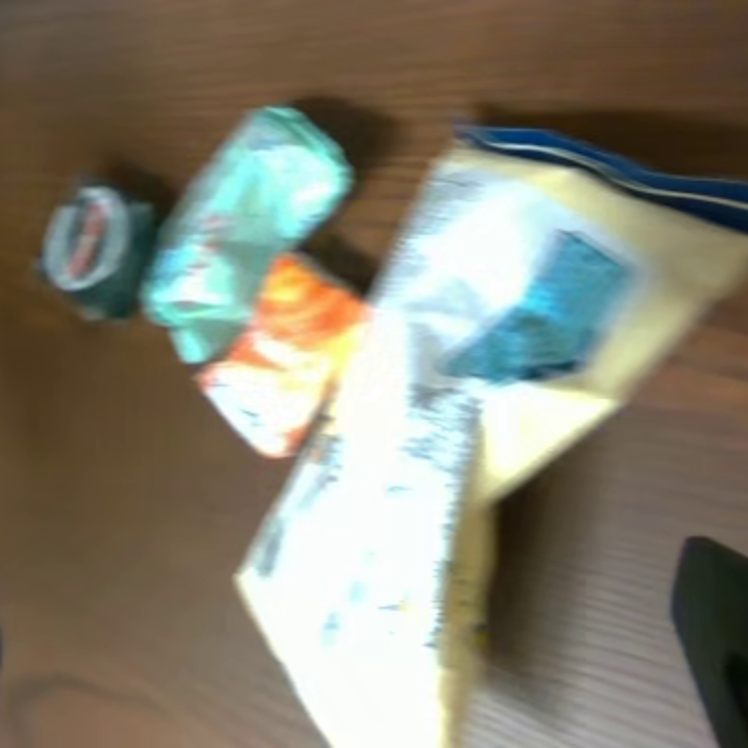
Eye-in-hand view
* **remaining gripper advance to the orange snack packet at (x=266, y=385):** 0.169 m
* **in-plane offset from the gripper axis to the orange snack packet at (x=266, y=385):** 0.020 m to the left; 0.045 m down
